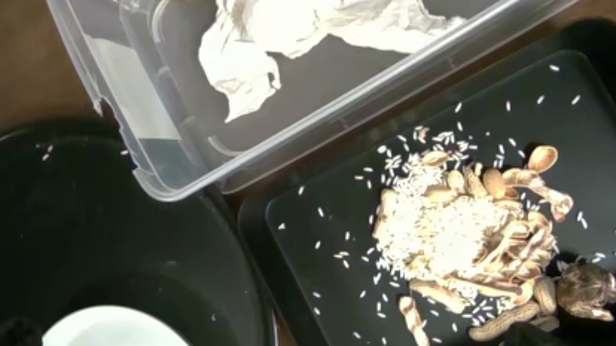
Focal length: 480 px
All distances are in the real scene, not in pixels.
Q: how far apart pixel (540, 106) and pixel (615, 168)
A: 2.4 inches
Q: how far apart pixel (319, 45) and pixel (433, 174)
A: 5.0 inches
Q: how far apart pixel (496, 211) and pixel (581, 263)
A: 2.5 inches
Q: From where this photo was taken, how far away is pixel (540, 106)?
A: 13.5 inches
